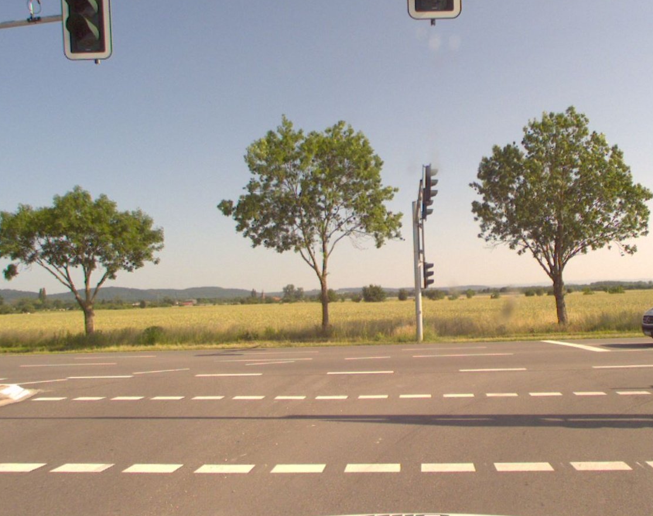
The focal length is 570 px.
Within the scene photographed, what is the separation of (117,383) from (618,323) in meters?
29.0

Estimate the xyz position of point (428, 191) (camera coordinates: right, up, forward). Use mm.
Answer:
(3524, 2176, 18919)

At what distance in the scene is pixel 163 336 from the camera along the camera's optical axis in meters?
35.4

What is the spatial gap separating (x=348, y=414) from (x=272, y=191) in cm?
2590

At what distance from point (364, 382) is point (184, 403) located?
3.49 meters

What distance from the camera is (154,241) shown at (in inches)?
1501

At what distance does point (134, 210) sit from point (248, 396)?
31.0 meters

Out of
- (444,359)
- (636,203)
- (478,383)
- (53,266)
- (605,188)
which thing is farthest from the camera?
(53,266)

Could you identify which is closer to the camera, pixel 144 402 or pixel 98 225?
pixel 144 402

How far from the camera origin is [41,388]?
11.7m

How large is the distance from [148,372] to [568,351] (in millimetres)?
11631

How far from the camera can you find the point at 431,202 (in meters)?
22.1

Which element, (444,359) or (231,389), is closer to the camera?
(231,389)

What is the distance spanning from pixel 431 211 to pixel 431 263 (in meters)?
3.47

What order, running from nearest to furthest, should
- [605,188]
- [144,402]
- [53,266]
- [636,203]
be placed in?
[144,402] < [605,188] < [636,203] < [53,266]

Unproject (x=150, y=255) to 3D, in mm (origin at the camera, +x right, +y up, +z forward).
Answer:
(-11056, 82, 38438)

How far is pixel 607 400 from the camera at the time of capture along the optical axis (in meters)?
7.76

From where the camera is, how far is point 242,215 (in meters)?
31.3

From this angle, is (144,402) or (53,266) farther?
(53,266)

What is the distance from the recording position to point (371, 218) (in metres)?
36.3

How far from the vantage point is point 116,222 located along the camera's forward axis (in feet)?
118

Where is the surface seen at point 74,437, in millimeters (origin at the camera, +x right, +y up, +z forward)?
(-2870, -2066, 6879)

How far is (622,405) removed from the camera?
7.37 m
